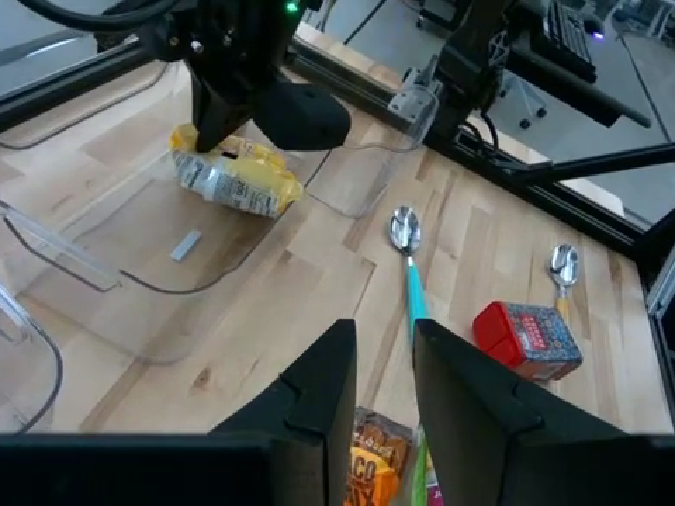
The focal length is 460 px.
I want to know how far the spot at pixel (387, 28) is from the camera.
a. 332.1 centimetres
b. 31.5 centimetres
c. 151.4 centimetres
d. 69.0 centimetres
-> a. 332.1 centimetres
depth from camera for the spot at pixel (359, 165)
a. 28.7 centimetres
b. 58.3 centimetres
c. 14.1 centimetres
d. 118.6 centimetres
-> b. 58.3 centimetres
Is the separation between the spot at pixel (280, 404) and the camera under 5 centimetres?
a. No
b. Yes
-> a. No
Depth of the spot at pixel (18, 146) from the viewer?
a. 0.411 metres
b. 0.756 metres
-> a. 0.411 metres
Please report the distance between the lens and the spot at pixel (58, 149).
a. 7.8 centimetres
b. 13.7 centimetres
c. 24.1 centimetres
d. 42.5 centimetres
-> d. 42.5 centimetres
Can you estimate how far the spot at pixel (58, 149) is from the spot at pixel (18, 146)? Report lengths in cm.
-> 3.0 centimetres
